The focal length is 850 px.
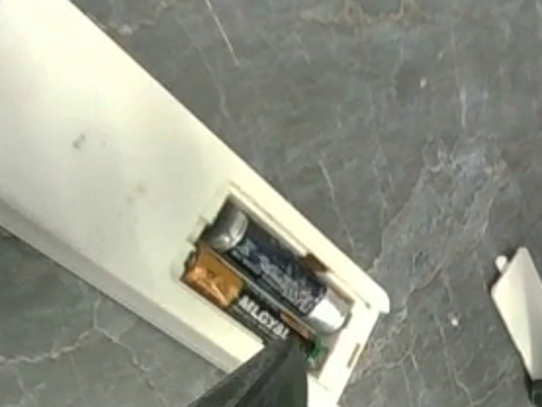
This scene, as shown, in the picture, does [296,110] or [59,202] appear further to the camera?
[296,110]

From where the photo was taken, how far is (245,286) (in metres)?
0.185

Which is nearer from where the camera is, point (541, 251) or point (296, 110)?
point (296, 110)

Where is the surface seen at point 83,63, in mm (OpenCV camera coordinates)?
(-31, -24, 160)

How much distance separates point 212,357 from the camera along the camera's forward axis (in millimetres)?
193

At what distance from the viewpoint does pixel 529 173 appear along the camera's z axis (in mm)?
289

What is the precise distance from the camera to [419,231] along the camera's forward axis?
0.251 meters

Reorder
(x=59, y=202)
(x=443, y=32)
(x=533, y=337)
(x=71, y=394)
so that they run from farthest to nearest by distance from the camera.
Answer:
(x=533, y=337)
(x=443, y=32)
(x=71, y=394)
(x=59, y=202)

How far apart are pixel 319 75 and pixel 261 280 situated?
0.061 meters

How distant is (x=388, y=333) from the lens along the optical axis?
243 millimetres

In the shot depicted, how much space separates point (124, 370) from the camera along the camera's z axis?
0.625 feet

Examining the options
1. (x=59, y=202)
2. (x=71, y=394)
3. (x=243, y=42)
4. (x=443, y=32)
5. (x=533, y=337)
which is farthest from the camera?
(x=533, y=337)

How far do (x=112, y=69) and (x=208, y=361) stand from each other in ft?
0.230

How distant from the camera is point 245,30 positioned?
0.208 meters

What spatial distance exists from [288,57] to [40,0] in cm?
7.5

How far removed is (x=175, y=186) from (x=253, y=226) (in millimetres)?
22

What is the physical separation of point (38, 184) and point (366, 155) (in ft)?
0.339

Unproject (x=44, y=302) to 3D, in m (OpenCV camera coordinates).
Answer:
(-0.043, 0.020, 0.179)

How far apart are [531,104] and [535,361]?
0.305 ft

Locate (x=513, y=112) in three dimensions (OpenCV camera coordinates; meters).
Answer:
(0.082, -0.031, 0.281)

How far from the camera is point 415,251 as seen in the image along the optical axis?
25.1cm

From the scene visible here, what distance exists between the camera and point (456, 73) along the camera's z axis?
26.0 centimetres

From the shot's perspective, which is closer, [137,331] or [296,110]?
[137,331]
